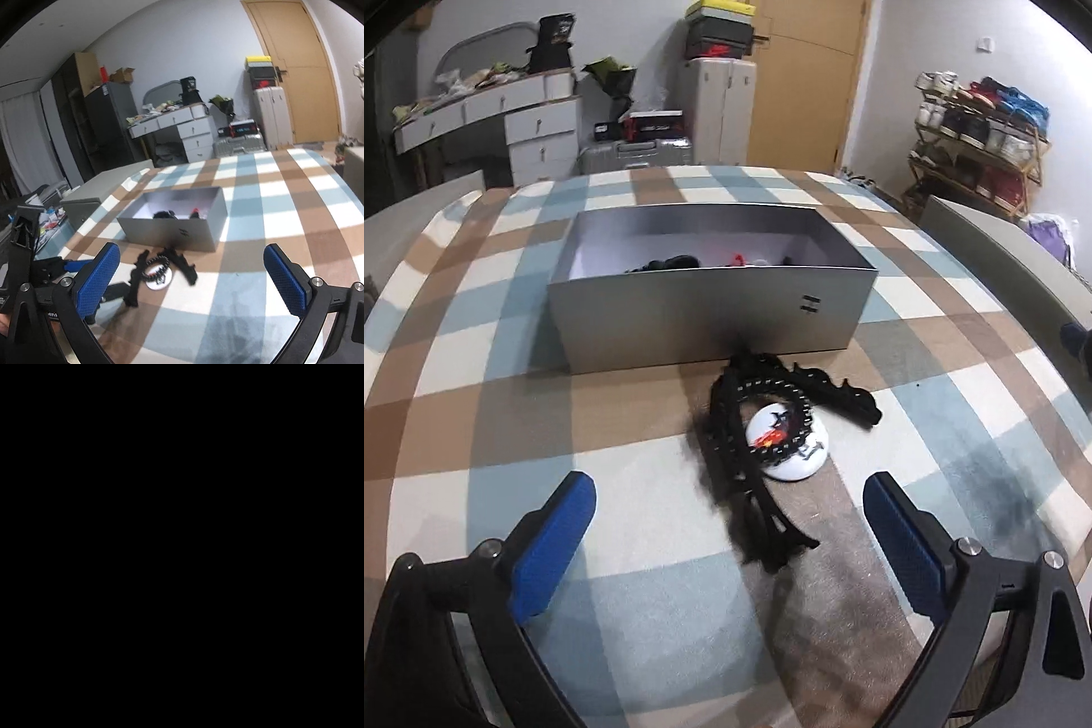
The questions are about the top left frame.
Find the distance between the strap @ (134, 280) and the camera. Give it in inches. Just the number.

8.3

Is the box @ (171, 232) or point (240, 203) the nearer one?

box @ (171, 232)

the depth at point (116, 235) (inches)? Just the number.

14.5

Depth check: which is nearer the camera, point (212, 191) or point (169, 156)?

point (212, 191)

